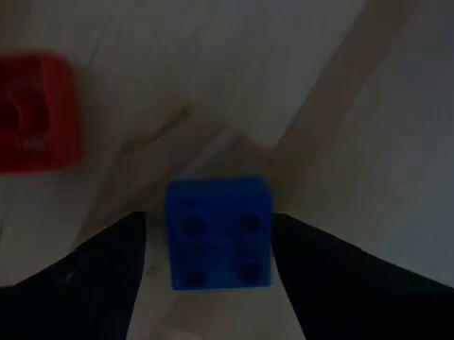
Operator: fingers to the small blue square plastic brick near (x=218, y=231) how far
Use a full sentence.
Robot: Right now, the small blue square plastic brick near (x=218, y=231) is 1 cm from the gripper tips.
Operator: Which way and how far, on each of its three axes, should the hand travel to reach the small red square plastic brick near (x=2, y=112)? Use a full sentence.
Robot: To touch the small red square plastic brick near (x=2, y=112), the robot must shift its gripper 6 cm to the left, 4 cm up and 1 cm back.
